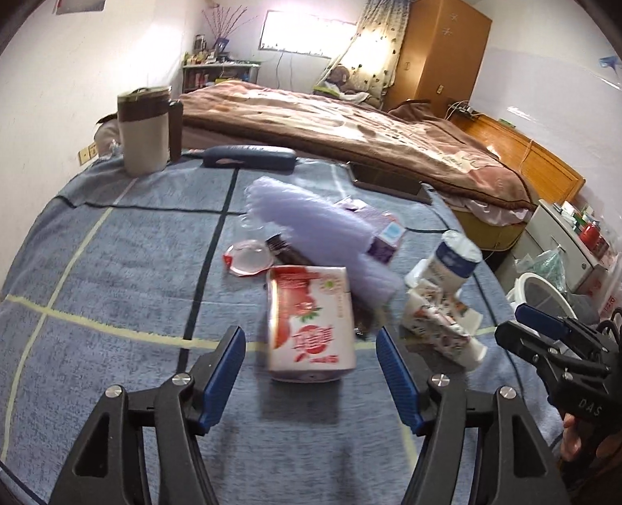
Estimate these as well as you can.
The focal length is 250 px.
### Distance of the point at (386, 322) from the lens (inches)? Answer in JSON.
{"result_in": 8.0}

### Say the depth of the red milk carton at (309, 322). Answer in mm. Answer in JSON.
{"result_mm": 144}

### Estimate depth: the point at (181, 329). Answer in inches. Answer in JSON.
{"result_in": 6.3}

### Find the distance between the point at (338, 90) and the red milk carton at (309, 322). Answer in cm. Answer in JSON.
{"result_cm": 268.1}

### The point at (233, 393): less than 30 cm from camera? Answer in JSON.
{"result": true}

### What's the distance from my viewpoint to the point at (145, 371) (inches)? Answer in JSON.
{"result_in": 5.0}

